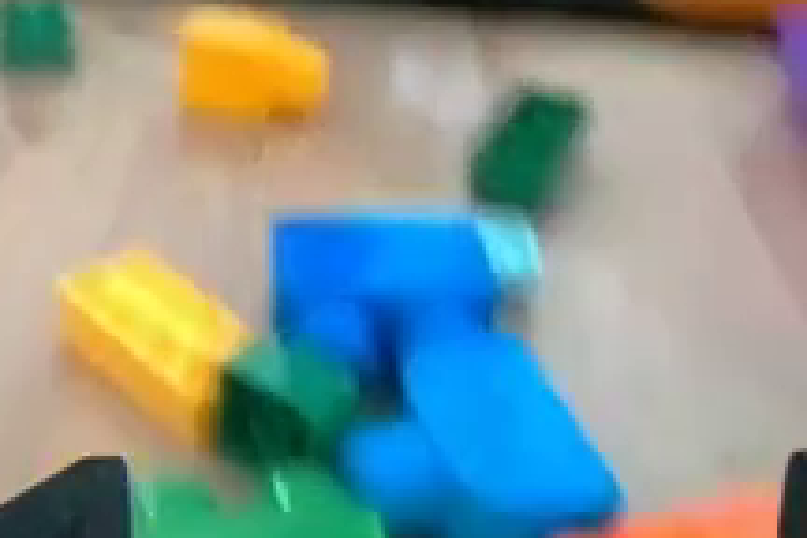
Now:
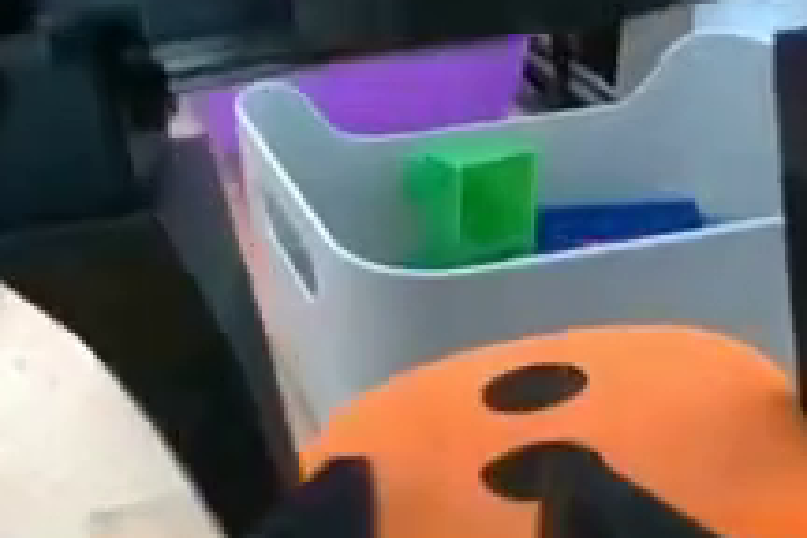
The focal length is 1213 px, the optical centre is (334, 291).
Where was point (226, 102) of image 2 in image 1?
out of view
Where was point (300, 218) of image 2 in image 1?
out of view
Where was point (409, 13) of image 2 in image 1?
moved
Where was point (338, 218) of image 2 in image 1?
out of view
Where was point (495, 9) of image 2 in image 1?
moved
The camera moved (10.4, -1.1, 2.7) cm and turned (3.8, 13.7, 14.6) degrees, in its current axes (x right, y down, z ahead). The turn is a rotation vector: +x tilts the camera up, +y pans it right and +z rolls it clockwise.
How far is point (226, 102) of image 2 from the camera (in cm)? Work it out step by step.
In image 1: out of view, so can't triangulate
Estimated depth ≈ 49.5 cm
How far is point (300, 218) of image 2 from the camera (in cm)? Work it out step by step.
In image 1: out of view, so can't triangulate
Estimated depth ≈ 31.4 cm
